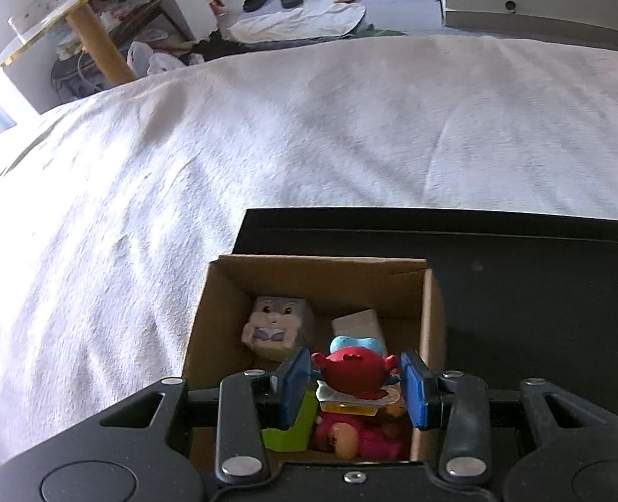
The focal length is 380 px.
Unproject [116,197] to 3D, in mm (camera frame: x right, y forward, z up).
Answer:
(-301, 534, 84)

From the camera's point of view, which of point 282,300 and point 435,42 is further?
point 435,42

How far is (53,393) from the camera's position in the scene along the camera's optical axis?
38.8 cm

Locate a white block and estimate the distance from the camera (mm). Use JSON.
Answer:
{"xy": [359, 324], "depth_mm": 286}

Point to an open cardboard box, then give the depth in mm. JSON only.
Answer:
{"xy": [313, 273], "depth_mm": 260}

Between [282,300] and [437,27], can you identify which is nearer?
[282,300]

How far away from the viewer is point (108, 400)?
36.0 centimetres

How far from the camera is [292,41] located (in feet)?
4.70

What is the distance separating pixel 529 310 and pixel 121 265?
1.503ft

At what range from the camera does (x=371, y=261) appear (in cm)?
23.4

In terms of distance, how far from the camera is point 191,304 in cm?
37.9

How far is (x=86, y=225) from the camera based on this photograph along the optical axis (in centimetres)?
52.7

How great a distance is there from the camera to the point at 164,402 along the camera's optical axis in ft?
0.26

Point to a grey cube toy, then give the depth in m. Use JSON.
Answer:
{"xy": [276, 324], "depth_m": 0.282}

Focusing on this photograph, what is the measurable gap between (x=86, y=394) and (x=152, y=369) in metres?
0.12

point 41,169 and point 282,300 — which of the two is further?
point 41,169

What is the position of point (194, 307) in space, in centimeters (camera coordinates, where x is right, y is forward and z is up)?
(-11.8, 37.5, -5.7)

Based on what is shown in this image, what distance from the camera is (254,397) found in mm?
86

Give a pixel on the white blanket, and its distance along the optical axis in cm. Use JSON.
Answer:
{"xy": [292, 132], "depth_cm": 46.9}

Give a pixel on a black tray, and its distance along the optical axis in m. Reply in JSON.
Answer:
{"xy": [573, 296], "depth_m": 0.266}

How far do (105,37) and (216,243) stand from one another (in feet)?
2.99

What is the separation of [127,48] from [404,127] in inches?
49.62
